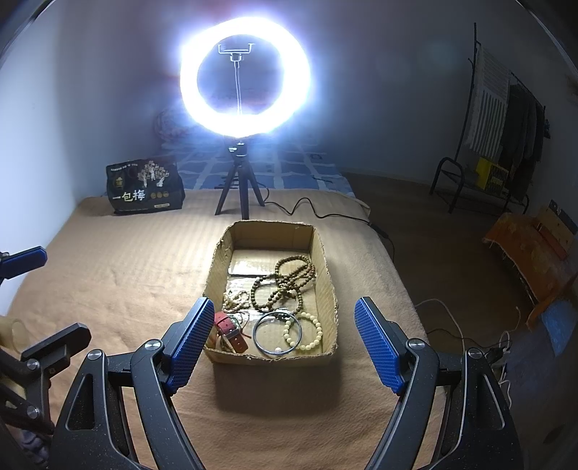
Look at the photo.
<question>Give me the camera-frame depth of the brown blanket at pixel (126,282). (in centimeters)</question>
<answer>35.5 centimeters</answer>
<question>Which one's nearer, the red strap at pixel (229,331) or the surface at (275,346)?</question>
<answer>The red strap at pixel (229,331)</answer>
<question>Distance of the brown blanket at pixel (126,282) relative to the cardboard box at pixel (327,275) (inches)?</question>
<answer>14.9 inches</answer>
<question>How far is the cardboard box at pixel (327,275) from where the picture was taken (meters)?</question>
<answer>0.331 meters</answer>
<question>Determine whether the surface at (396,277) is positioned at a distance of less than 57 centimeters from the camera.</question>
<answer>Yes</answer>
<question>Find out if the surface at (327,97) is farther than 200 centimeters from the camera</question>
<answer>No</answer>
